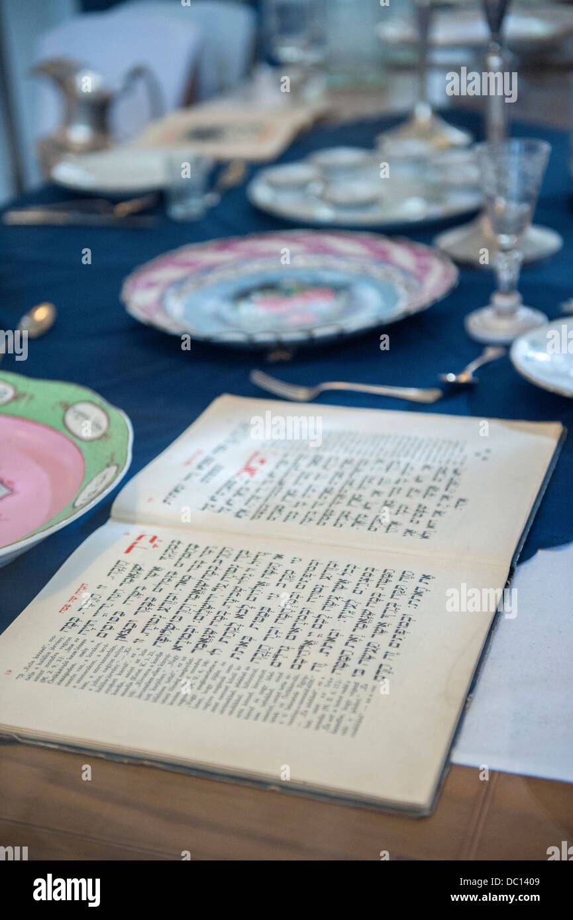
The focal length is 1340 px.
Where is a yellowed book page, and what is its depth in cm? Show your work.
Position in the image: (348, 476)
Edges: (131, 480), (540, 484)
Size in the image = √((540 - 131)² + (484 - 480)²) = 409 px
True size ≈ 24.9 cm
Depth = focal length × true size / size in the image = 1340 × 24.9 / 409 = 81.6 cm
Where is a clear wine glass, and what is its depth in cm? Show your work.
Position in the image: (509, 230)
Edges: (500, 342), (515, 139)
Size in the image = √((515 - 500)² + (342 - 139)²) = 204 px
True size ≈ 14.6 cm
Depth = focal length × true size / size in the image = 1340 × 14.6 / 204 = 95.9 cm
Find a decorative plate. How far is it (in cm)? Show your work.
Position in the image: (287, 285)
Edges: (122, 296), (456, 274)
Size in the image = √((456 - 122)² + (296 - 274)²) = 335 px
True size ≈ 26.1 cm
Depth = focal length × true size / size in the image = 1340 × 26.1 / 335 = 104.4 cm
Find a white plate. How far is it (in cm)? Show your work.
Position in the image: (377, 212)
Edges: (250, 202), (479, 202)
Size in the image = 479 - 250 = 229 px
True size ≈ 21.0 cm
Depth = focal length × true size / size in the image = 1340 × 21.0 / 229 = 122.9 cm
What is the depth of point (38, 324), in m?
1.044
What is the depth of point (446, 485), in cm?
80.0
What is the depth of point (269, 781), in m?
0.645
